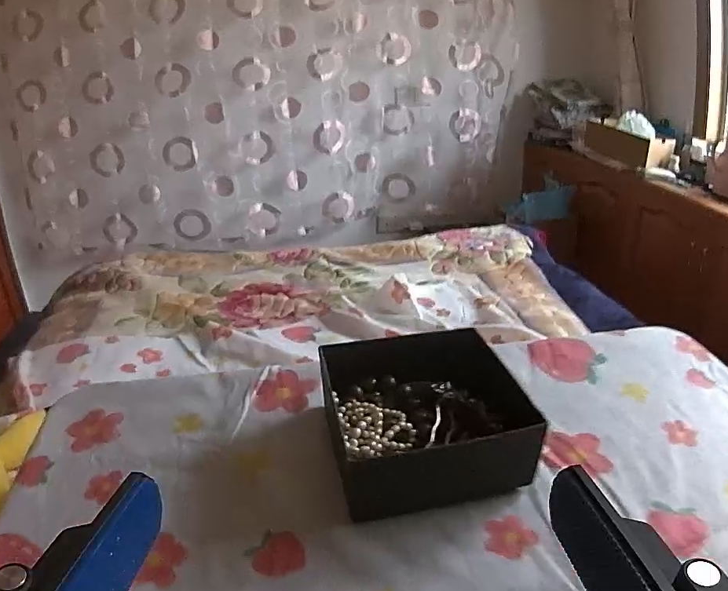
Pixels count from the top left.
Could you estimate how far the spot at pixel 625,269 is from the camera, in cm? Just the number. 165.7
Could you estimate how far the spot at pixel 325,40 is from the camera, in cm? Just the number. 182.5
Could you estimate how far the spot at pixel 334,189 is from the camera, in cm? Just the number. 212.6
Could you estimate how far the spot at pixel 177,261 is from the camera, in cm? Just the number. 132.8
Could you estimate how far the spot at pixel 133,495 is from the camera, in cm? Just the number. 9.3
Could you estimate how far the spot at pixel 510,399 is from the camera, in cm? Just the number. 32.1
